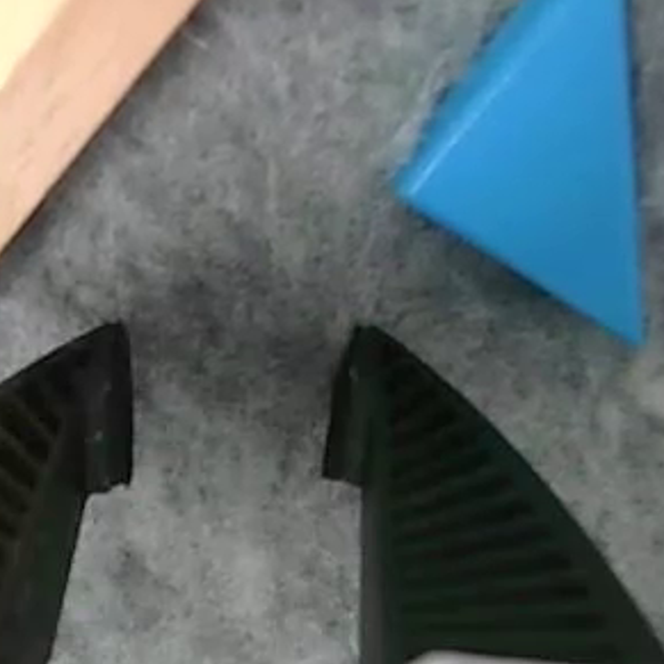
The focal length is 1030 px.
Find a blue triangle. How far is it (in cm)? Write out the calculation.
Location: (521, 165)
Opposite edges: (422, 137), (632, 127)
Apparent size = √((632 − 422)² + (137 − 127)²) = 210 px
True size ≈ 2.1 cm
Depth = focal length × true size ÷ apparent size = 1030 × 2.1 ÷ 210 = 10.3 cm
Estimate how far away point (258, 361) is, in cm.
12.2
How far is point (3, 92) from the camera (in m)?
0.101
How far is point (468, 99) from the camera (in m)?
0.105
